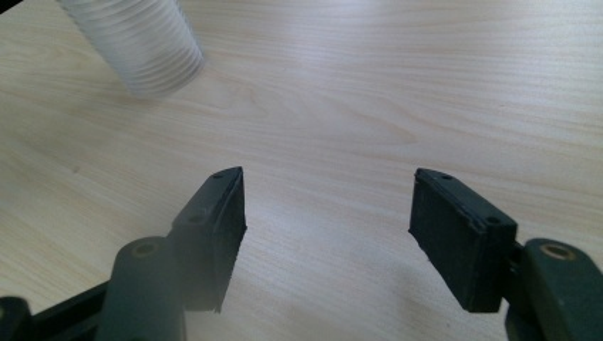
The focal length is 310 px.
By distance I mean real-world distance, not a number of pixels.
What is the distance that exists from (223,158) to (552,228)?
0.550 ft

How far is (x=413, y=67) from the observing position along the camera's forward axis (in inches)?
8.03

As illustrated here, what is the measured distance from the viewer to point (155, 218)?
17.4 centimetres

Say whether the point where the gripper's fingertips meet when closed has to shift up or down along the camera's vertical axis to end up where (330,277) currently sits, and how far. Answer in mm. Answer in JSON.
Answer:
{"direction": "down", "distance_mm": 41}

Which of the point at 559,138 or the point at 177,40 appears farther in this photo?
the point at 177,40

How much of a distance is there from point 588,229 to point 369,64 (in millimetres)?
149

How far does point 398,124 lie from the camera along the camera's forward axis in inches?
7.02

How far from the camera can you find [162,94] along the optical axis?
0.792ft

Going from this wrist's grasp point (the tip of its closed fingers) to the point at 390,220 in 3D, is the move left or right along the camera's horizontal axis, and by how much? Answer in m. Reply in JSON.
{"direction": "right", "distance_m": 0.033}

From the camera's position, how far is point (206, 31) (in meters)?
0.290

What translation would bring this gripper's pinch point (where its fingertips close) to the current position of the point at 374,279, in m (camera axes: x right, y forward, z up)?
(0.023, 0.019, -0.040)

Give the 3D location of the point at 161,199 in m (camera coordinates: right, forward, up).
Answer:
(-0.082, 0.181, -0.017)

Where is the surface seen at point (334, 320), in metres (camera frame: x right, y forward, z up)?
(0.014, 0.125, -0.061)

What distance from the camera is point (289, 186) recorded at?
0.168 metres

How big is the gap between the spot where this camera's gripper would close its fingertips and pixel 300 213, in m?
0.048

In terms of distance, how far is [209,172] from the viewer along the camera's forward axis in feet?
0.609

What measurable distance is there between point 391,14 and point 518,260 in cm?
22.8

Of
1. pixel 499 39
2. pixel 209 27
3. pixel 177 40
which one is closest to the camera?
pixel 499 39

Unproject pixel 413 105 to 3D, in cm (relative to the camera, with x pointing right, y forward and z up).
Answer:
(6.7, 18.4, 3.8)

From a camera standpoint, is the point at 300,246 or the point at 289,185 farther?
the point at 289,185

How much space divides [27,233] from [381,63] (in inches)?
9.85

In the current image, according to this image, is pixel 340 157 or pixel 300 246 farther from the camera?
pixel 340 157

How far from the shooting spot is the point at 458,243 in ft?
0.253

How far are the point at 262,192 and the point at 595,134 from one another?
16.9 centimetres

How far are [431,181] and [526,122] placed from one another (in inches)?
4.37

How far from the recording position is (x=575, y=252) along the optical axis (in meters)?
0.064

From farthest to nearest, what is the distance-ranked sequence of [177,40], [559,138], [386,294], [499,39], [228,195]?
[177,40], [499,39], [559,138], [386,294], [228,195]
